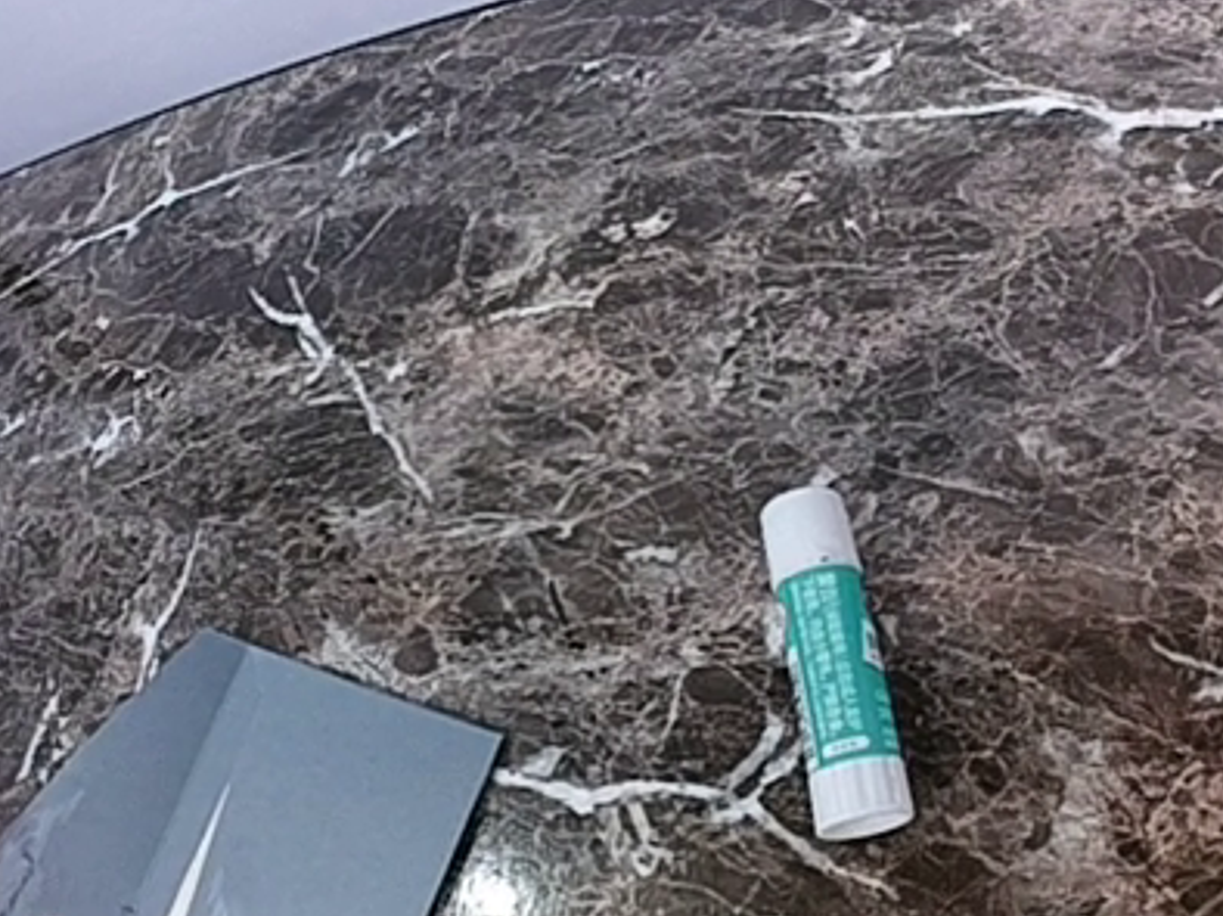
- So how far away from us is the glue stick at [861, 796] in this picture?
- roughly 22.6 cm
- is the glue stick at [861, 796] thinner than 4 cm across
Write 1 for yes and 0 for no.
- 1
